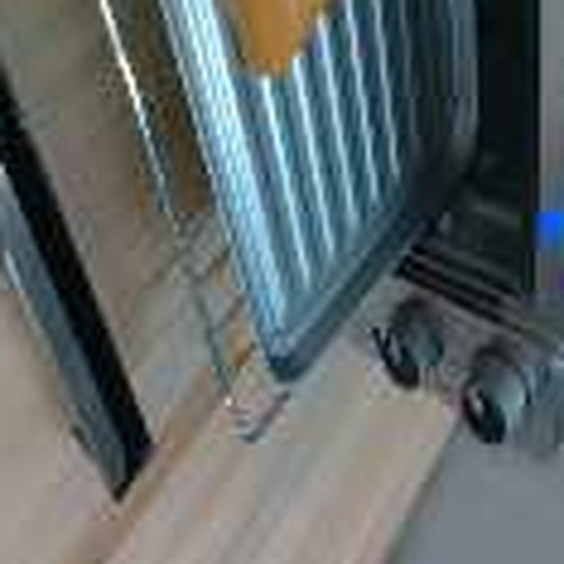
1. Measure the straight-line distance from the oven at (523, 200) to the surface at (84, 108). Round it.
27 centimetres
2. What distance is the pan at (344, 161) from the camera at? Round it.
34 centimetres
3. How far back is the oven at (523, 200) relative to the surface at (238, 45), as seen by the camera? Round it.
11 centimetres
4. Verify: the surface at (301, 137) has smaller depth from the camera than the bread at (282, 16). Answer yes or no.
no
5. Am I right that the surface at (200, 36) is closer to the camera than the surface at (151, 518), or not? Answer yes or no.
yes
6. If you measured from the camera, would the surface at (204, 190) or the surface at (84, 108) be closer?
the surface at (84, 108)
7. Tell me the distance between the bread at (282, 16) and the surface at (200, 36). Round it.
4 centimetres
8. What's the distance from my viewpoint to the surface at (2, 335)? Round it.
32 centimetres
